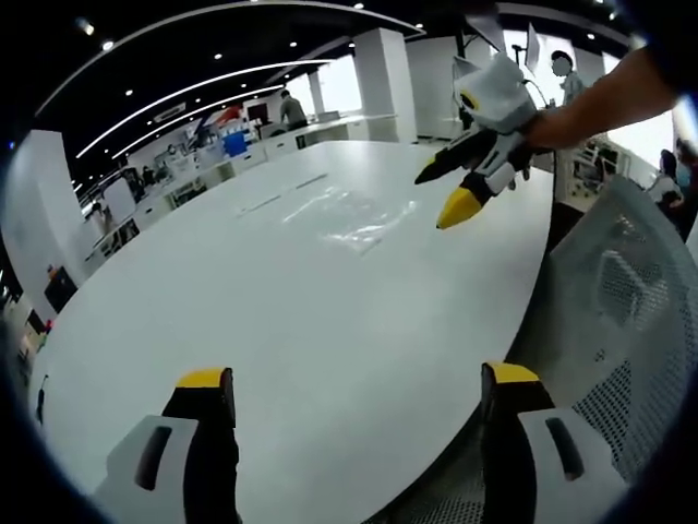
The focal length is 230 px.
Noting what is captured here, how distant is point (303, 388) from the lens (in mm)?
175

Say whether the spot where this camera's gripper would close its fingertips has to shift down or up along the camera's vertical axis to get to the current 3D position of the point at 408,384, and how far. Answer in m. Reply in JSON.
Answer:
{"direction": "down", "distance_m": 0.048}

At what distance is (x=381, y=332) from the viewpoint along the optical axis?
8.27 inches

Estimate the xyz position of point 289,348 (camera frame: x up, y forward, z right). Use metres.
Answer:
(-0.084, 0.209, -0.065)

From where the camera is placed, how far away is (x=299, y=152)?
1081 millimetres

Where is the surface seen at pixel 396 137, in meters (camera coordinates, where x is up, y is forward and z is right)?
(2.457, 4.001, 0.790)

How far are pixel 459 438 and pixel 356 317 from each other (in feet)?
0.50

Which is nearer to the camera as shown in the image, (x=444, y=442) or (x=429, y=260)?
(x=444, y=442)

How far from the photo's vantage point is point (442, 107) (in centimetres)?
366.0

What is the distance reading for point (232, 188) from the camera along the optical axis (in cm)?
76.9

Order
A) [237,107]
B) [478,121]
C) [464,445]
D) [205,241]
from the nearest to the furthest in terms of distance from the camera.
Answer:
[464,445]
[478,121]
[205,241]
[237,107]

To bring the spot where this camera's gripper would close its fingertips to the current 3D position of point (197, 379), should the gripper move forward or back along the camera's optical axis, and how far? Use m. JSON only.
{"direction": "back", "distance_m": 0.052}

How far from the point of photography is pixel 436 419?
136 millimetres

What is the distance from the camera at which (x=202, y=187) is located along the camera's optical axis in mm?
3353

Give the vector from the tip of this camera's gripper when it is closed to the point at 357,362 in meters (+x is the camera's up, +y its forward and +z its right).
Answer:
(-0.037, 0.064, 0.004)

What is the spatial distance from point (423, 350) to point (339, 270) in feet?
0.49

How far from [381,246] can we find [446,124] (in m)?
4.84

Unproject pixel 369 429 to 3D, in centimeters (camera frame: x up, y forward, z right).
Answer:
(-12.4, 14.0, 1.0)

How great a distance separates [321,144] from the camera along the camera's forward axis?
118.2 cm

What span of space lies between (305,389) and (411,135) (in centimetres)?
493.7

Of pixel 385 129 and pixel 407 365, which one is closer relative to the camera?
pixel 407 365

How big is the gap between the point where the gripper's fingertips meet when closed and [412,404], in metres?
0.08

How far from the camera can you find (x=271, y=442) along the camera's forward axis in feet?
0.44

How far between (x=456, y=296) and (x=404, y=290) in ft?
0.19

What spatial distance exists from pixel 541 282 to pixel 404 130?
184.32 inches

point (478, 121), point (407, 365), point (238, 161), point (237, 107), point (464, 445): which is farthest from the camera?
point (237, 107)

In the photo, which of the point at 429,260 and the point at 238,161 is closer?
the point at 429,260
